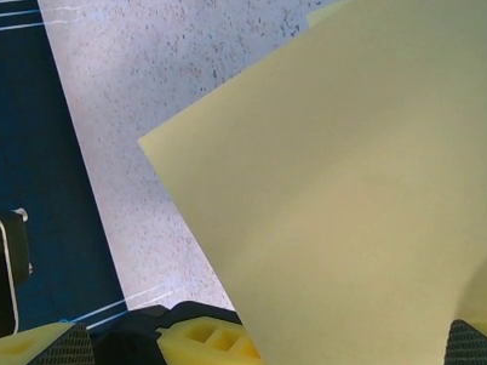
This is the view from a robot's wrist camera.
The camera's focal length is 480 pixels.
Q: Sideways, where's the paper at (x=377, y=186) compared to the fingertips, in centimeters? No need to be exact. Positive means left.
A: -2
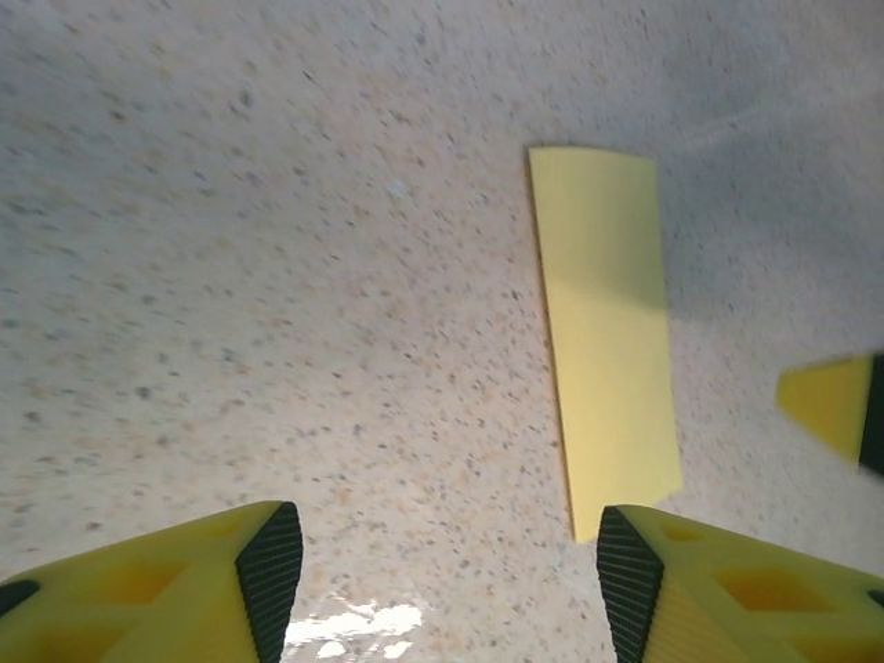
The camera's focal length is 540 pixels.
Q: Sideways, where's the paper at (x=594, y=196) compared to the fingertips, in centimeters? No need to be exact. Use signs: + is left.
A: -8
